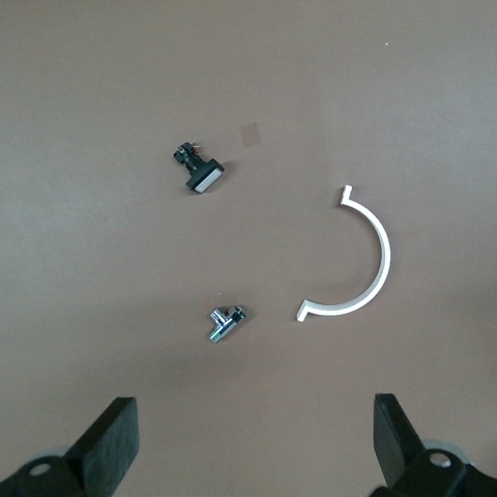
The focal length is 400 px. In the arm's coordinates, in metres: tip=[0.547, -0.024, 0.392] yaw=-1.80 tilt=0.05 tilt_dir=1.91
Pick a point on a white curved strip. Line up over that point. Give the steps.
White curved strip: pixel (322, 310)
Going straight down, the gripper lands at: (287, 265)
Offset right in the picture: about 0.047 m
Offset up in the picture: about -0.061 m
Picture right, in the arm's axes = (cos(yaw), sin(yaw)) = (cos(-1.80), sin(-1.80)) = (-0.227, -0.974)
Picture up, in the arm's axes = (-sin(yaw), cos(yaw)) = (0.974, -0.227)
Move = offset right * picture right + offset up * picture up = 0.047 * (-0.227, -0.974) + (-0.061) * (0.974, -0.227) = (-0.070, -0.032) m
Goal = tip + move = (0.547, -0.024) + (-0.070, -0.032) = (0.477, -0.056) m
Length of the move = sqrt((-0.070)^2 + (-0.032)^2) = 0.077 m
Lined up to begin with (within 0.02 m)? 0.077 >= 0.02, so no
